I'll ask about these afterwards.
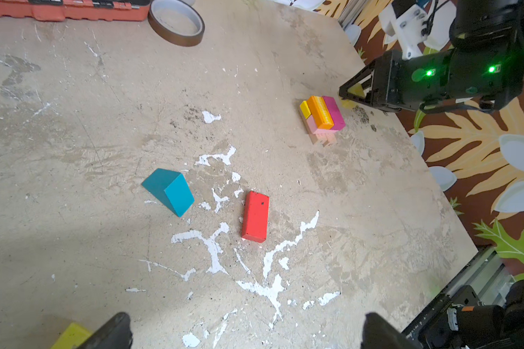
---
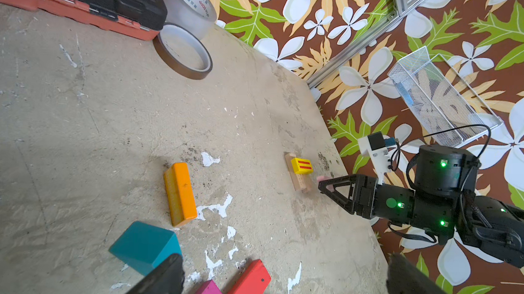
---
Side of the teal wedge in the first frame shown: left.
